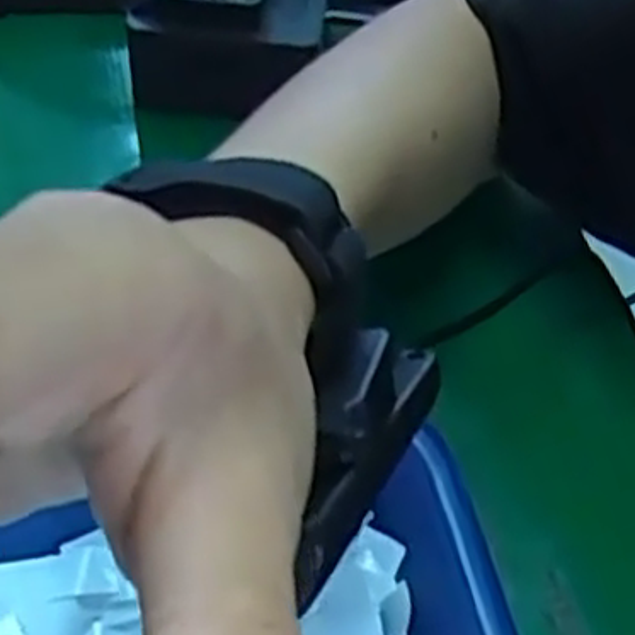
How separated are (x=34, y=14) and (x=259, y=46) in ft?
0.425

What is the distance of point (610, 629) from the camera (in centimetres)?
35.1

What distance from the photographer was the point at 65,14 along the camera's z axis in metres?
0.504

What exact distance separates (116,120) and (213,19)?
0.563 feet

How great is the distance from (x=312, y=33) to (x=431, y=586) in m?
0.218

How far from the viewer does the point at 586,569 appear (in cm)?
35.8

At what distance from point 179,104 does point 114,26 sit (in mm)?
82

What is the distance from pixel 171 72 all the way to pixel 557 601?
24.7 cm

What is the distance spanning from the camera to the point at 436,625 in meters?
0.324

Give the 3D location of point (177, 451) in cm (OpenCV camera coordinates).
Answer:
(-1.9, 1.8, 15.2)

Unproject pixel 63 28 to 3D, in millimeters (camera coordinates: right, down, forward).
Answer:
(-117, -134, 513)

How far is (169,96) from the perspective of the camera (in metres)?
0.461

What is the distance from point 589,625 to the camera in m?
0.350

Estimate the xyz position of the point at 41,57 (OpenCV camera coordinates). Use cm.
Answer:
(-13.2, -12.4, 53.0)

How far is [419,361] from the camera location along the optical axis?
0.899 feet

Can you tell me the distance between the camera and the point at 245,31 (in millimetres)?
432

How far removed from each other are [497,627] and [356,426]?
0.353ft

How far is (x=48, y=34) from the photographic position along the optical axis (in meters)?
0.515
